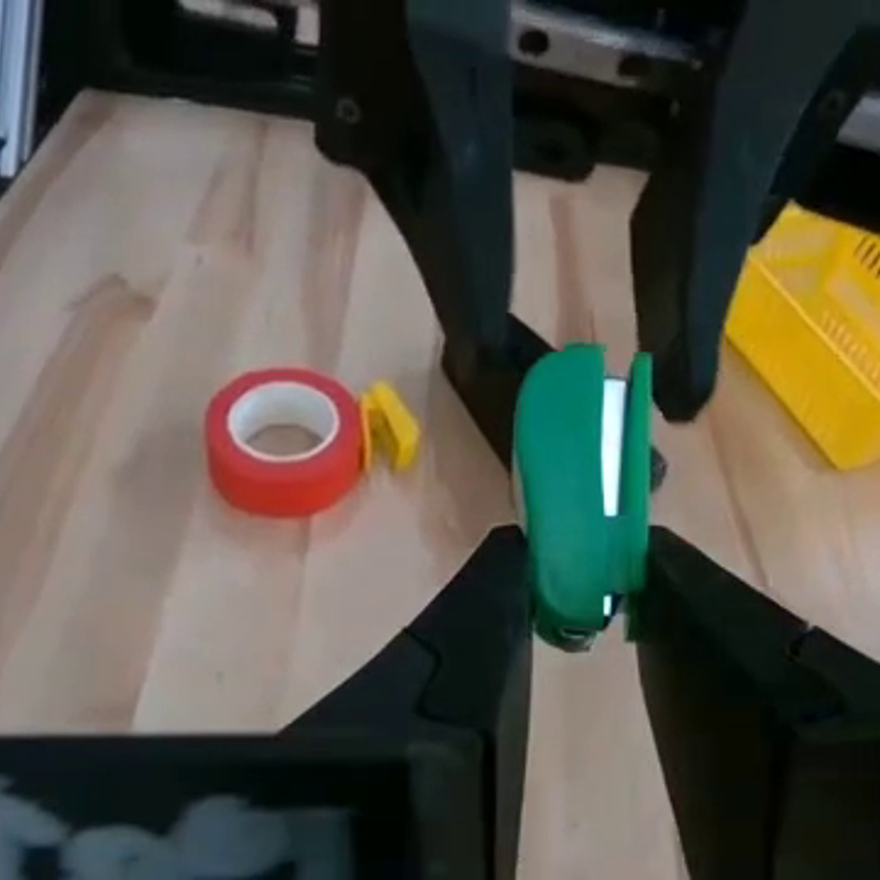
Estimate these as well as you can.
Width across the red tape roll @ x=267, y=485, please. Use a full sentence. The real width of the red tape roll @ x=267, y=485 is roughly 2 in.
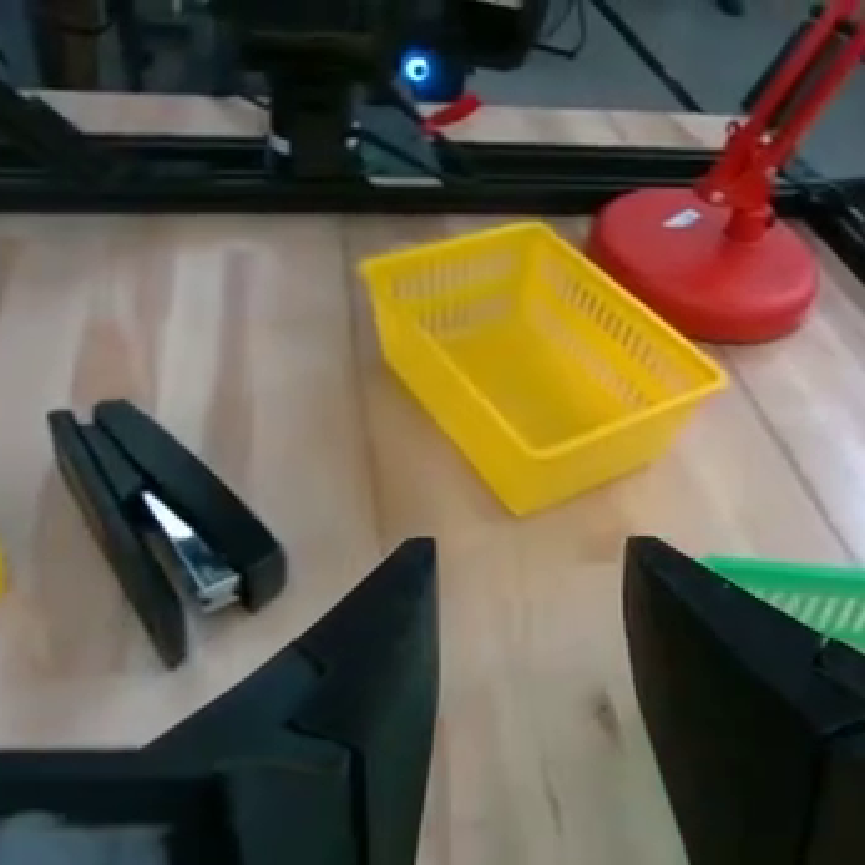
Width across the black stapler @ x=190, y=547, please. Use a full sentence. The real width of the black stapler @ x=190, y=547 is roughly 2 in.
